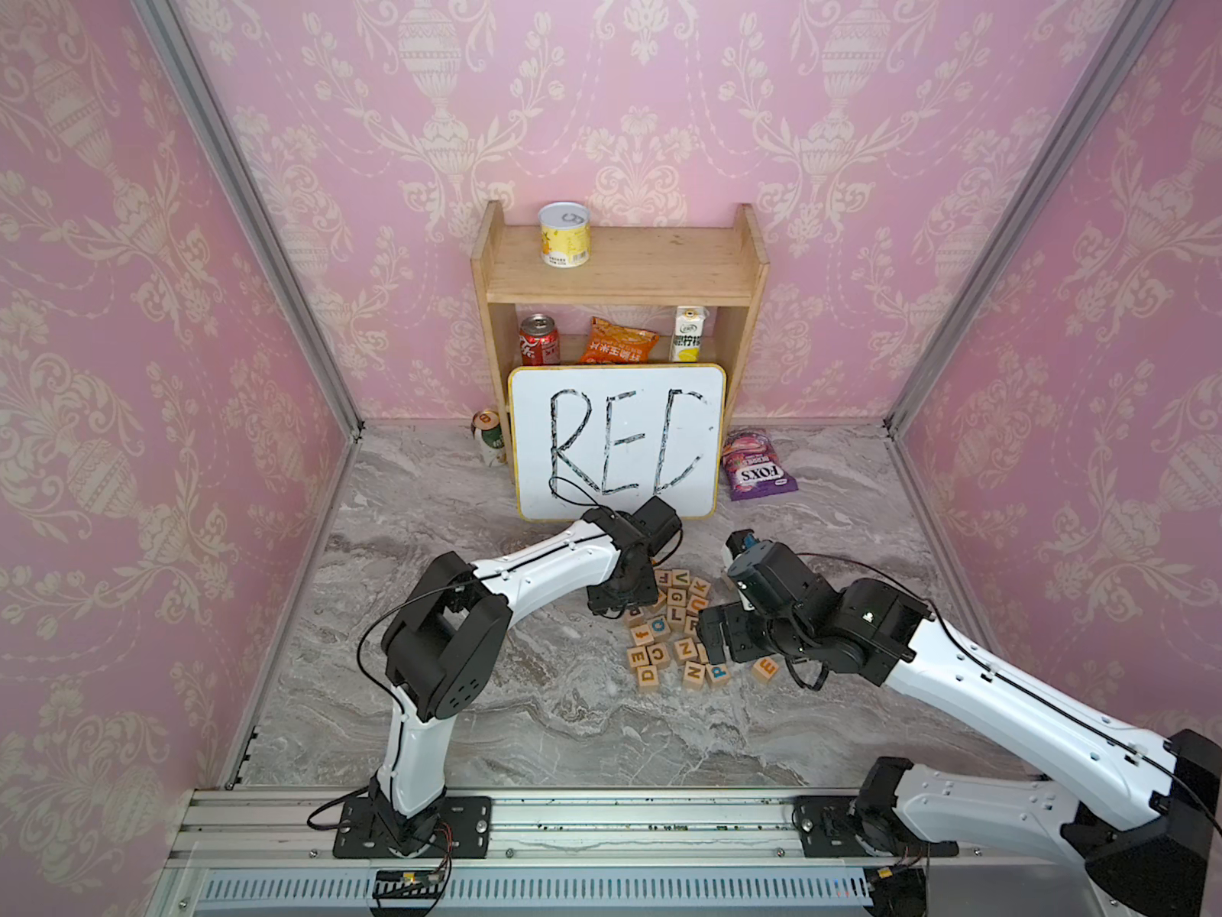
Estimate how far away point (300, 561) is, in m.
1.074
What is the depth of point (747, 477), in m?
1.096
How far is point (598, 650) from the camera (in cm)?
91.6
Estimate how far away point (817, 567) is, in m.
1.006
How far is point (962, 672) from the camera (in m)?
0.462
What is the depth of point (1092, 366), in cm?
79.0
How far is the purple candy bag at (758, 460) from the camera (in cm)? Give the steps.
Endpoints: (750, 425), (765, 496)
Actual size ≈ 15.4 cm
Size in pixels = √((765 - 750)² + (496 - 425)²) = 73 px
Focal length ≈ 570 px
Depth = focal length × actual size / size in pixels = 570 × 15.4 / 73 = 120.2 cm
